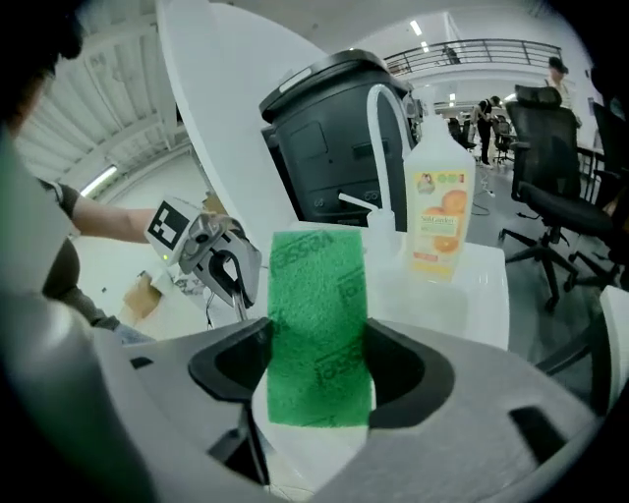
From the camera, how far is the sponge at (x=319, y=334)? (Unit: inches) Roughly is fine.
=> 3
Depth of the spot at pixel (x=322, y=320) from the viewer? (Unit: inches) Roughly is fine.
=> 4
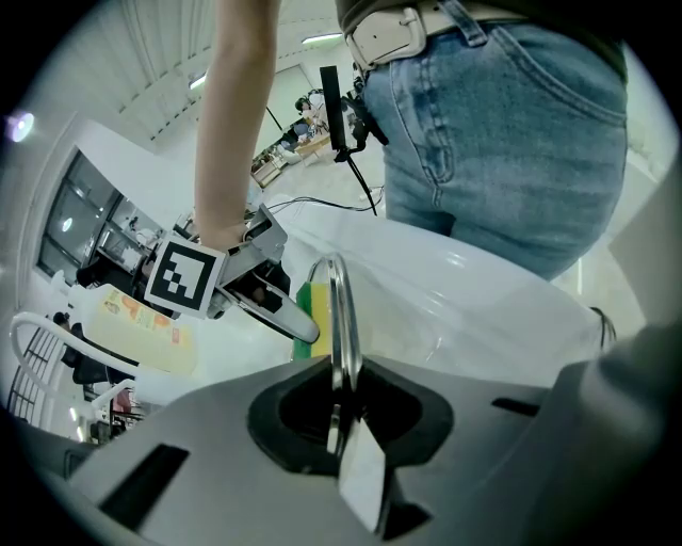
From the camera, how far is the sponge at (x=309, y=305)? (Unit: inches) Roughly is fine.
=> 8
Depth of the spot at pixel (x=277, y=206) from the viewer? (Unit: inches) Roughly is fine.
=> 14
